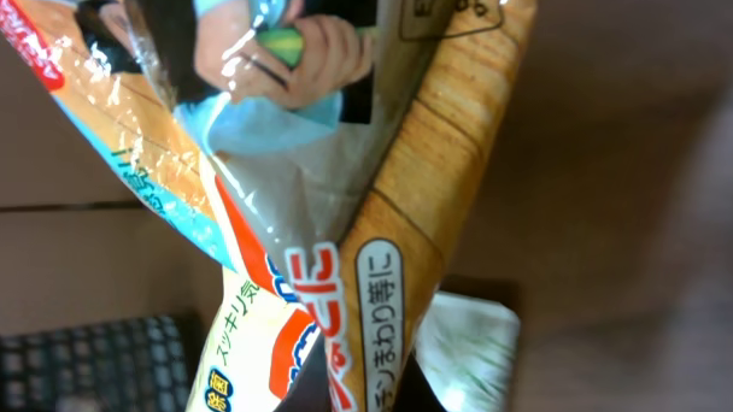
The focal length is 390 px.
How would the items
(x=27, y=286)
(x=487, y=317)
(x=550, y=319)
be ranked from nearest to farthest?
(x=550, y=319), (x=487, y=317), (x=27, y=286)

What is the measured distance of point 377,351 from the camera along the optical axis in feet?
0.205

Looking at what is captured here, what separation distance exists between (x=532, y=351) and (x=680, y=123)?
146mm

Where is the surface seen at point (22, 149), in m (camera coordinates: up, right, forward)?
(0.153, -0.937, 1.038)

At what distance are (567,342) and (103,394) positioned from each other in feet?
1.961

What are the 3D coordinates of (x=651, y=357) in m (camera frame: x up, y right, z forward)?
(-0.075, 0.142, 0.195)

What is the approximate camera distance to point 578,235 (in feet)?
0.711

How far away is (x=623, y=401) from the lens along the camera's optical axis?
0.205m

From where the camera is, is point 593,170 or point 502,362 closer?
point 593,170

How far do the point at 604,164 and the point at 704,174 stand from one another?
0.041 meters

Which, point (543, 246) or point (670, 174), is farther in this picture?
point (543, 246)

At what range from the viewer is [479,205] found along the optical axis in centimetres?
26.1

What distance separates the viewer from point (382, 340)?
63mm

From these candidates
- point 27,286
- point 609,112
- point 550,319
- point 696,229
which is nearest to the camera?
point 696,229

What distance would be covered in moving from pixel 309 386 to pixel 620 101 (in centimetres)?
21.0

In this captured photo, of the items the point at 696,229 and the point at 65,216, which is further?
the point at 65,216

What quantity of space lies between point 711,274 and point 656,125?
0.236ft

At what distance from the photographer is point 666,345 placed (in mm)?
190

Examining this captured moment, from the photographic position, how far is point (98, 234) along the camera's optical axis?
3.600 ft

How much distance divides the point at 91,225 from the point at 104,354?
2.283 feet

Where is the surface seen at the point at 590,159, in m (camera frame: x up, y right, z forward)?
(0.025, 0.120, 0.211)

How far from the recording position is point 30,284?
3.458 feet

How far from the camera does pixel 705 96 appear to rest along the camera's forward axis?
0.175 metres
